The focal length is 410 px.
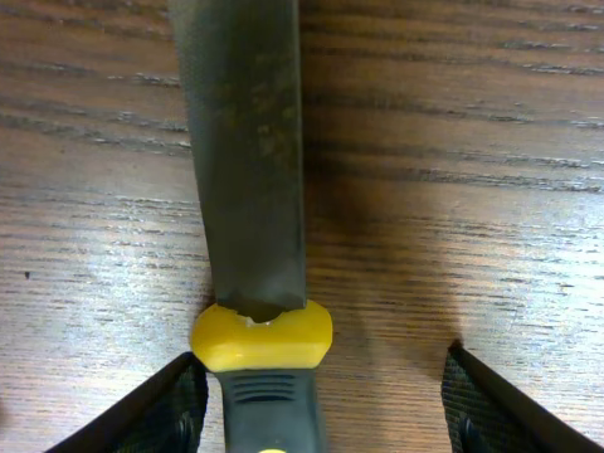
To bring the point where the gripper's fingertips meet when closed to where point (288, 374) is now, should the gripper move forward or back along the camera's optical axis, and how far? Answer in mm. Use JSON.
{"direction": "back", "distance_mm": 20}

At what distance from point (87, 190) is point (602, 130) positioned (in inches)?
3.60

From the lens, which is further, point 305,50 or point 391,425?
point 391,425

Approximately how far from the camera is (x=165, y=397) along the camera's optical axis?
0.075 m

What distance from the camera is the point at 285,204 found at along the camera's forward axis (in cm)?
6.3

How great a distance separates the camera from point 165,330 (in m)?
0.096

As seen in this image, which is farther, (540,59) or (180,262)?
(180,262)

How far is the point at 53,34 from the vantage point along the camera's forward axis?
0.212 feet

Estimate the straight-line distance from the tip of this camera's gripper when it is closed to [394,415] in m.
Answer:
0.027

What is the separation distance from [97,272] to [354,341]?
0.058 m

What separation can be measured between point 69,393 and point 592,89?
13.4 cm

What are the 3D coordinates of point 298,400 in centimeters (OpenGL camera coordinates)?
(-0.1, -3.3, -7.8)

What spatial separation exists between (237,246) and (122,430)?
3.2cm

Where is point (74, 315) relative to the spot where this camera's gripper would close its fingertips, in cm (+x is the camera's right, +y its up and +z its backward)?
(-5.6, 1.4, 0.0)

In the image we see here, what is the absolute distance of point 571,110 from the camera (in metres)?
0.063

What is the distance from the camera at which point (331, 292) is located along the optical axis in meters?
0.086

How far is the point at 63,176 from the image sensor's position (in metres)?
0.078

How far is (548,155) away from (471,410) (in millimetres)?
49

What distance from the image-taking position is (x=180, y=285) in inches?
3.49

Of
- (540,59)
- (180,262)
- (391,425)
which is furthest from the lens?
(391,425)

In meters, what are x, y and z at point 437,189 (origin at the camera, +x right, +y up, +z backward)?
(0.024, 0.007, -0.072)

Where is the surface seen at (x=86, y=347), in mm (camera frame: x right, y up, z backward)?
(-52, -29, -101)

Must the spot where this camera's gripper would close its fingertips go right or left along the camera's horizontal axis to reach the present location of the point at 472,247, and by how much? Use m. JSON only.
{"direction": "right", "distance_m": 0.028}

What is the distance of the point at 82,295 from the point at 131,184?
0.032 meters

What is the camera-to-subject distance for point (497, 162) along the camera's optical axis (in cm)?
6.9

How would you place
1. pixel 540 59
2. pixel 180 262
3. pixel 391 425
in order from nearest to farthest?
pixel 540 59 < pixel 180 262 < pixel 391 425

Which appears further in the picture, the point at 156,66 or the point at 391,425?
the point at 391,425
